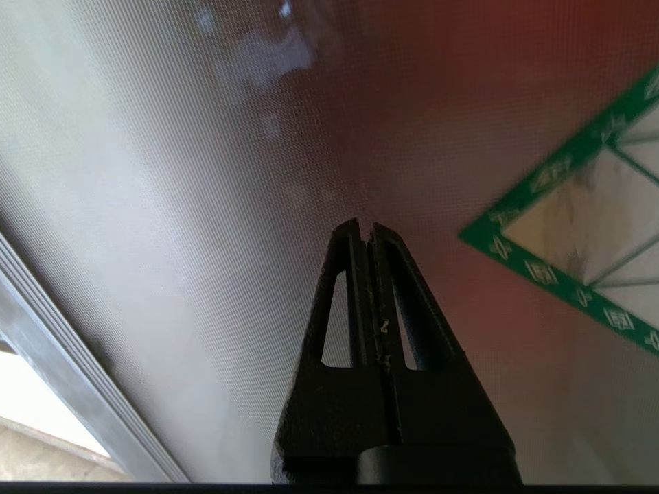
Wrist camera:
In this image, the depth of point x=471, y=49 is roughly 33.8 cm.
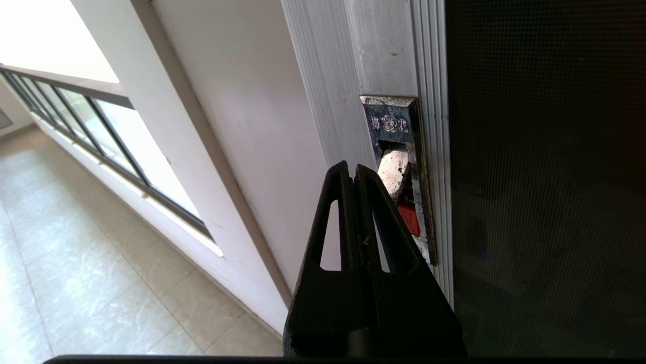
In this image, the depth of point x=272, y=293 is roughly 120.8 cm.
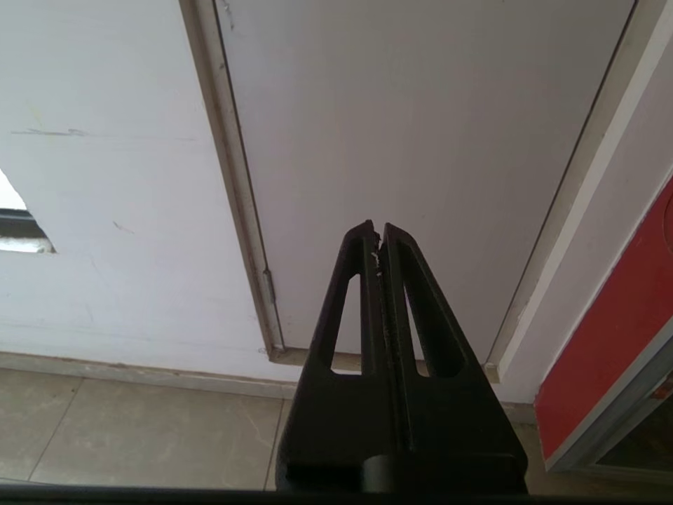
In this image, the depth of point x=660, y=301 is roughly 61.3 cm.
